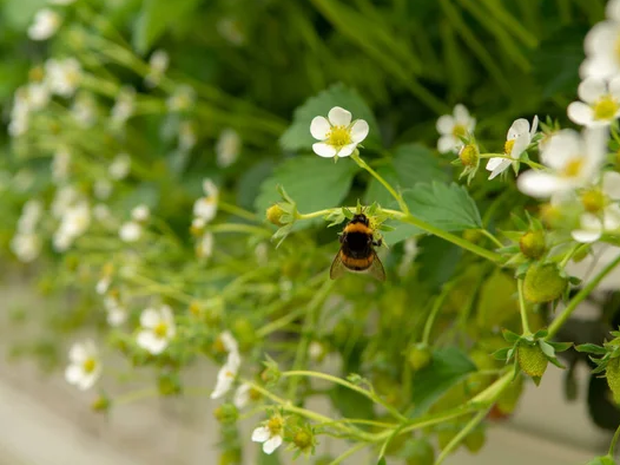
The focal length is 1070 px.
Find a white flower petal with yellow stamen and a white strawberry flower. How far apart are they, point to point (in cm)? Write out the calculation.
White flower petal with yellow stamen: at (337, 133), depth ≈ 36.7 cm
White strawberry flower: at (567, 163), depth ≈ 28.7 cm
Gap across the image ≈ 6.4 cm
Depth gap = 36.7 - 28.7 = 8.0 cm
Straight-line distance = sqrt(gap across the image^2 + depth gap^2) = sqrt(6.4^2 + 8.0^2) = 10.2 cm
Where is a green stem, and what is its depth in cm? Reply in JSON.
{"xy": [584, 295], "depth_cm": 37.4}
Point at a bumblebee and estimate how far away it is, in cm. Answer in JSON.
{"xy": [357, 250], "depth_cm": 36.3}
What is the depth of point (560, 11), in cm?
50.8
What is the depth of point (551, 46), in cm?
46.0
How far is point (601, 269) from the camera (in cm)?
44.9
